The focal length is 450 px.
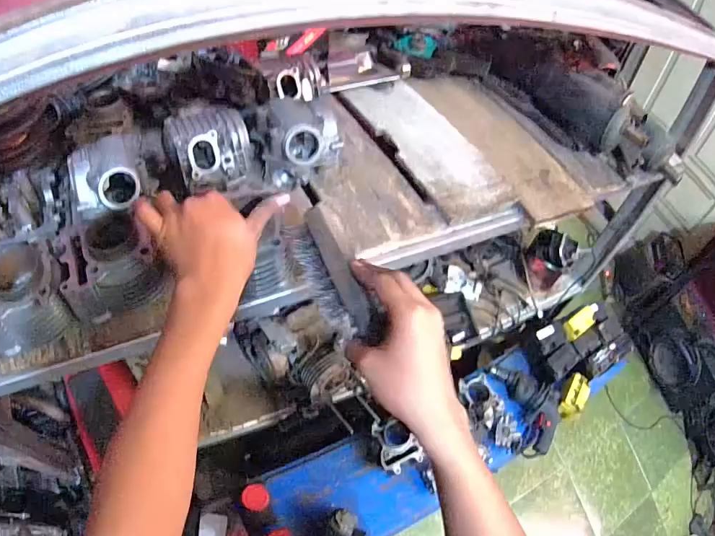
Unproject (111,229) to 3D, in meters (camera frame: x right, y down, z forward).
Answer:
(-0.287, -0.050, 0.467)

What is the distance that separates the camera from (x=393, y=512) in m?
0.961

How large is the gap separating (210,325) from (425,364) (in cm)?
18.5

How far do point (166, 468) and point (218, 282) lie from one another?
170 mm

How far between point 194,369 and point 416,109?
666 mm

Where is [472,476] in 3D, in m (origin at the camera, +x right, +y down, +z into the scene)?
(0.102, 0.169, 0.333)

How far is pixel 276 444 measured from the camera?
1.320 meters

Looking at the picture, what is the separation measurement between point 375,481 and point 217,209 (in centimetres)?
83.6

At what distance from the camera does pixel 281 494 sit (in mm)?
907

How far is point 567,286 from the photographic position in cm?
132.7

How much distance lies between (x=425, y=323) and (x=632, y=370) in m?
1.961

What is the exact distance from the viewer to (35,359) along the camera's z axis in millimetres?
428

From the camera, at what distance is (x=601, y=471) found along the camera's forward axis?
154.2 cm

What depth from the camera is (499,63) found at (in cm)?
89.9

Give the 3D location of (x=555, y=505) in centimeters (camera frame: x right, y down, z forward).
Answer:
(78.3, 84.6, 137.6)

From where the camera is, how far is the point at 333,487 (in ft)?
3.106

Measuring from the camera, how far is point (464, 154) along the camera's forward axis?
2.483 ft

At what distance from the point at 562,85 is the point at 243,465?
1379mm
